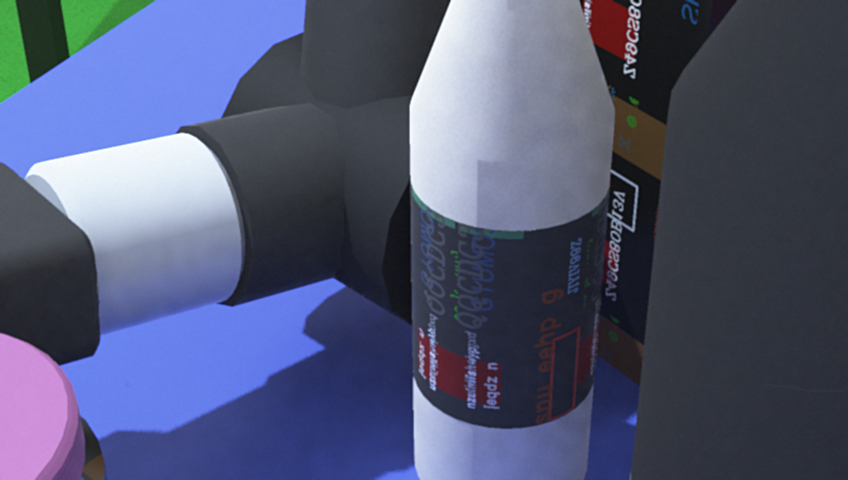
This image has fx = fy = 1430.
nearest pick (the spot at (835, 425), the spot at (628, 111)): spot at (835, 425)
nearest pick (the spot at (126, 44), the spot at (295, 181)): spot at (295, 181)
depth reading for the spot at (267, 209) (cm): 45.7
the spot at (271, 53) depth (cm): 51.3
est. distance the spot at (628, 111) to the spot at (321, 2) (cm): 11.0
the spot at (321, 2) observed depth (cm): 48.7
